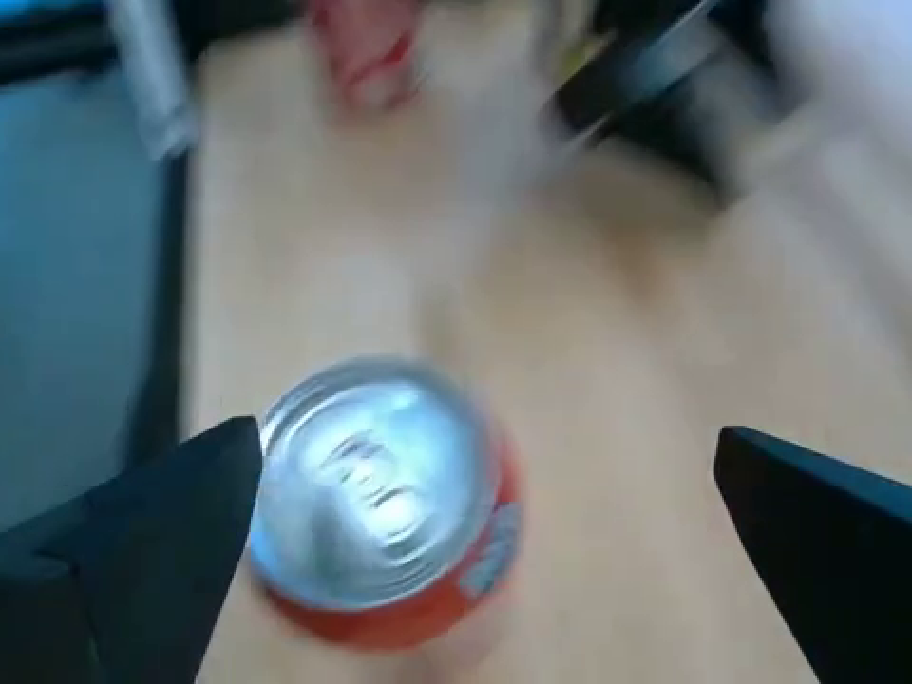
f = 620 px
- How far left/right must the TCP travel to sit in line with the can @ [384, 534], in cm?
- Maybe 2.2 cm left.
